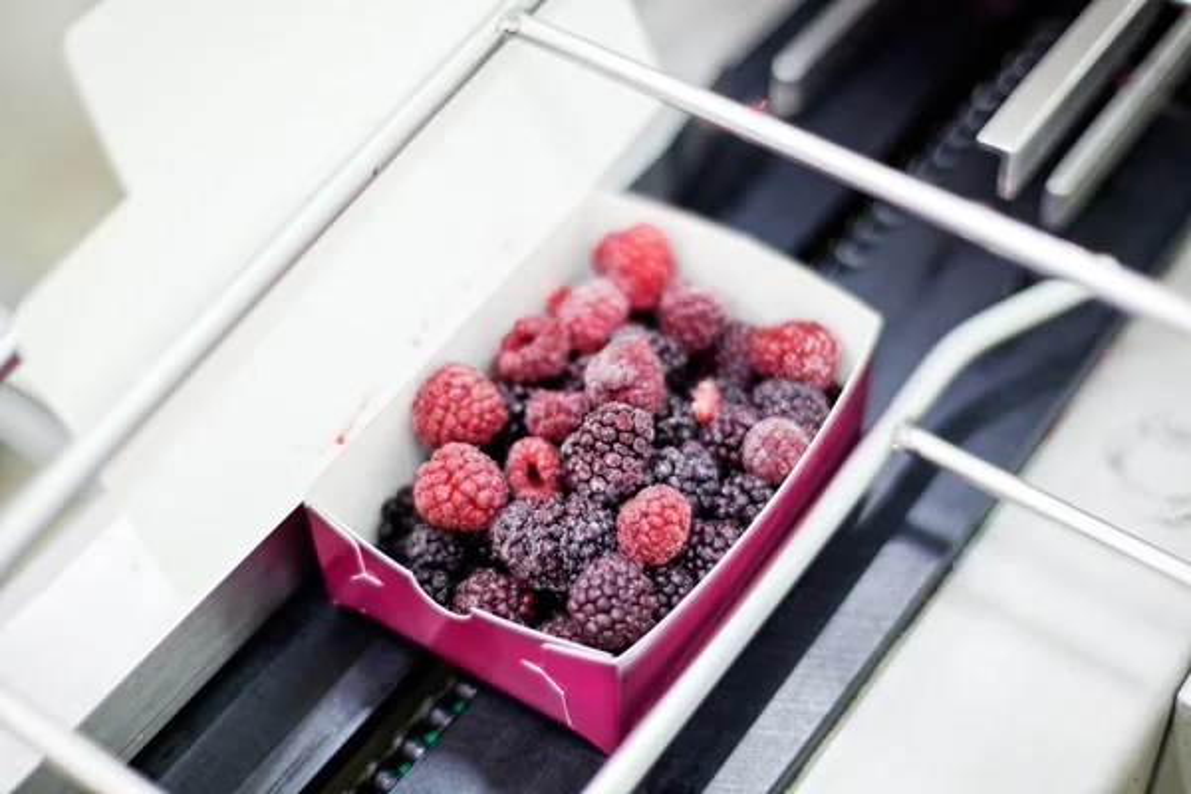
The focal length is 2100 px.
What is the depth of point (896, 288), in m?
0.523
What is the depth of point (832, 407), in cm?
47.0
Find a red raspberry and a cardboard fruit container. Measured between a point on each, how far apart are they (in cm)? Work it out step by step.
Red raspberry: at (459, 489), depth ≈ 45.3 cm
Cardboard fruit container: at (687, 628), depth ≈ 43.5 cm
Difference across the image ≈ 5.6 cm
Depth difference = 45.3 - 43.5 = 1.8 cm
Distance = √(difference across the image² + depth difference²) = √(5.6² + 1.8²) = 5.9 cm
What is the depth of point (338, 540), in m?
0.449
